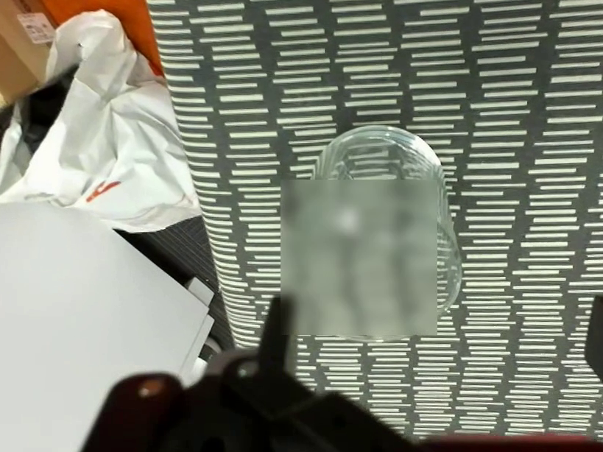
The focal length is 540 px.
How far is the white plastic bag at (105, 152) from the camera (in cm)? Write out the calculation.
Real size ≈ 26.4 cm
Edges: (93, 214), (129, 42)
Size in the image = √((129 − 93)² + (214 − 42)²) = 176 px
Depth = focal length × real size / size in the image = 540 × 26.4 / 176 = 81.0 cm
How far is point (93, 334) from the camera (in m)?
0.850
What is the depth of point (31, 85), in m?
0.750
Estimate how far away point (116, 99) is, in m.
0.748
